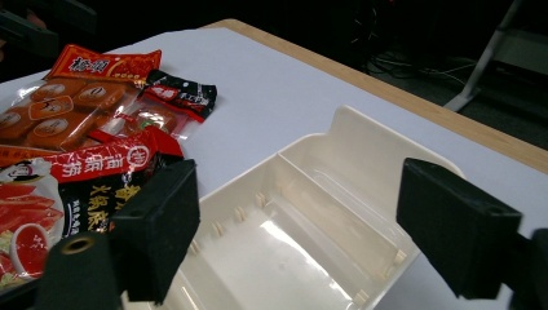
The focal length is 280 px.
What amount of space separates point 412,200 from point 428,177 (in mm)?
11

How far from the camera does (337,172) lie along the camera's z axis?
0.969 feet

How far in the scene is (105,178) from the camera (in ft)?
0.958

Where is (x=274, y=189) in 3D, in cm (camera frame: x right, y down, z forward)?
(0.1, 3.5, 28.6)

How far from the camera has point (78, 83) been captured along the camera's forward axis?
42.9 centimetres

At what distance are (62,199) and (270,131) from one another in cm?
23.8

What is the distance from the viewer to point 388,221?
0.266 meters

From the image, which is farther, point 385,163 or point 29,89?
point 29,89

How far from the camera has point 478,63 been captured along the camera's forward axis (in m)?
1.410

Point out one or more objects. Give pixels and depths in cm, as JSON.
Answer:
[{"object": "cream divided tray", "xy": [362, 147], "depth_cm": 26.2}]

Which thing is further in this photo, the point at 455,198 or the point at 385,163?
the point at 385,163

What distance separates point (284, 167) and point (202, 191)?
10.1 centimetres

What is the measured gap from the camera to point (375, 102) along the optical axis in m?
0.417

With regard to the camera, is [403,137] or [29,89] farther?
[29,89]

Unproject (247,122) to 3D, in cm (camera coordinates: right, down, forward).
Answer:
(-3.6, -4.5, 38.7)

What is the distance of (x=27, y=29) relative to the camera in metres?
0.229

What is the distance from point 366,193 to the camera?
0.907ft

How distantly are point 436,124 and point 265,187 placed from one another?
260mm
